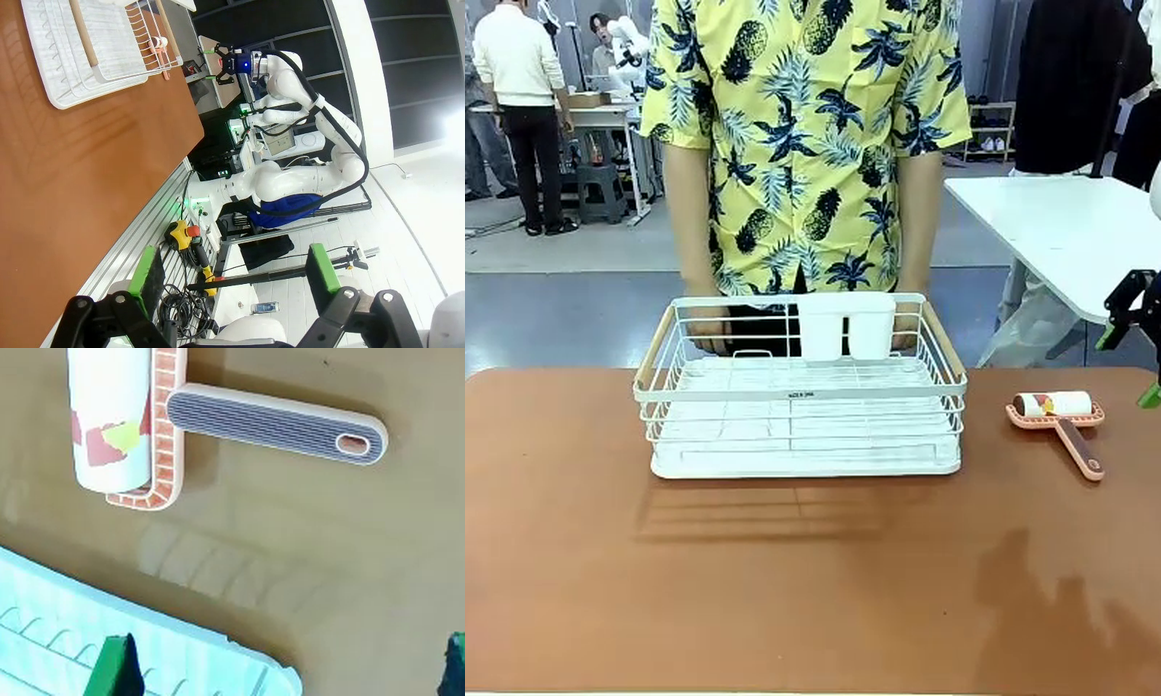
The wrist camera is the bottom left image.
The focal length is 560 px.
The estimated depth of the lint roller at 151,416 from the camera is 11 inches.
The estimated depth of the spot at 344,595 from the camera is 13 inches.
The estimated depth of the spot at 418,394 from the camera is 10 inches.
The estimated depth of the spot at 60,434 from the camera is 14 inches.
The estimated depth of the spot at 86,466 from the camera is 12 inches.
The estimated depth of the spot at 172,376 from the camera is 11 inches.
